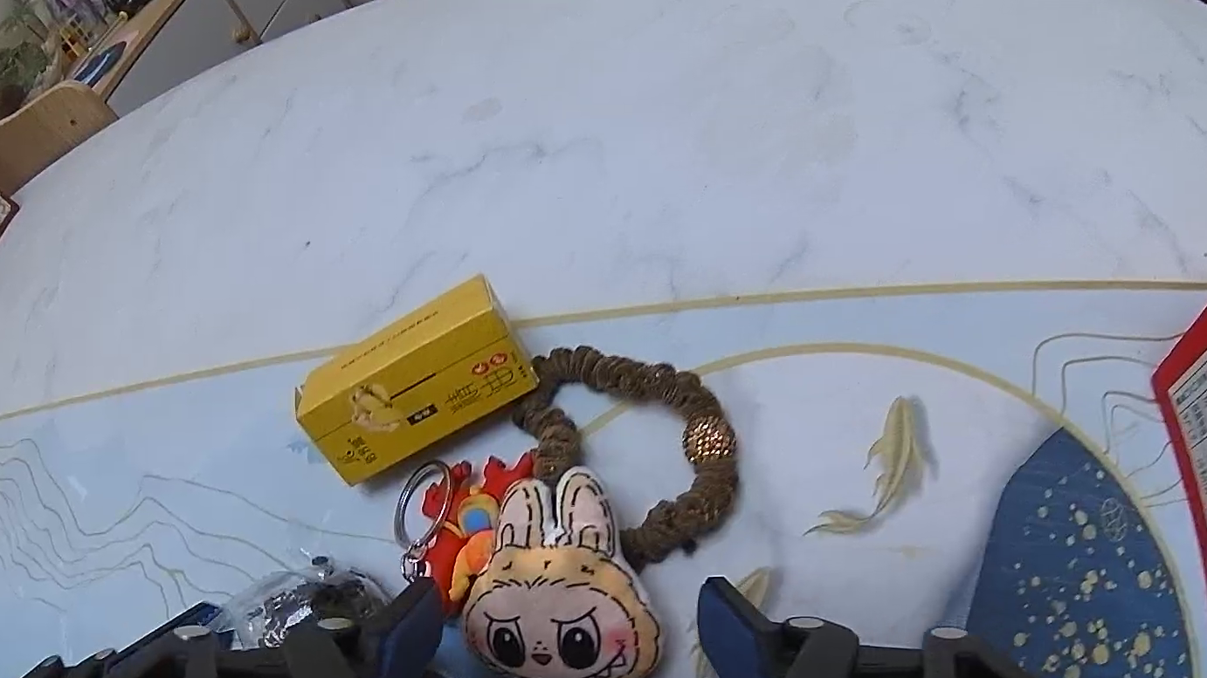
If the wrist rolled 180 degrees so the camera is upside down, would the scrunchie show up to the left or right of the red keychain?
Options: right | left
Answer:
left
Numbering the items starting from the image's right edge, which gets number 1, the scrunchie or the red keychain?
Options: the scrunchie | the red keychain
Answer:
the scrunchie
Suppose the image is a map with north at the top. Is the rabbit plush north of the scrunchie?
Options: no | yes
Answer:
no
